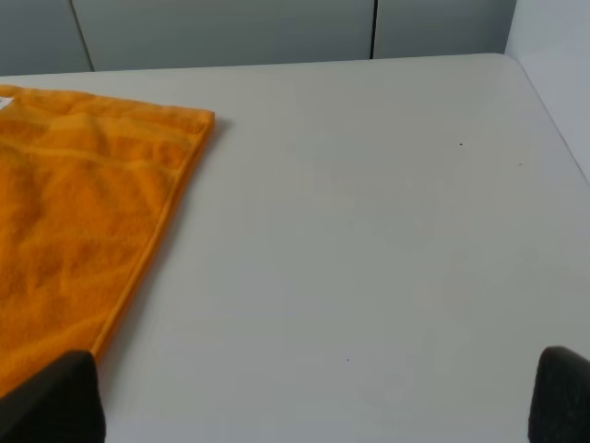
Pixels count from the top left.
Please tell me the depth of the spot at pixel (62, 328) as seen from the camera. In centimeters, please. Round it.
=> 41 cm.
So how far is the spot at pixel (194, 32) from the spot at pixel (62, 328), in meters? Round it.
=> The distance is about 0.50 m.
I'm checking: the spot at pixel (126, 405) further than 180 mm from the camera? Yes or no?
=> Yes.
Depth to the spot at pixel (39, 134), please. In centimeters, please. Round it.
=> I'd say 57 cm.
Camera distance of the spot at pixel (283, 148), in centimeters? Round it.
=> Maybe 56 cm.
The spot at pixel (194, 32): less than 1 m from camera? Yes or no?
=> Yes.
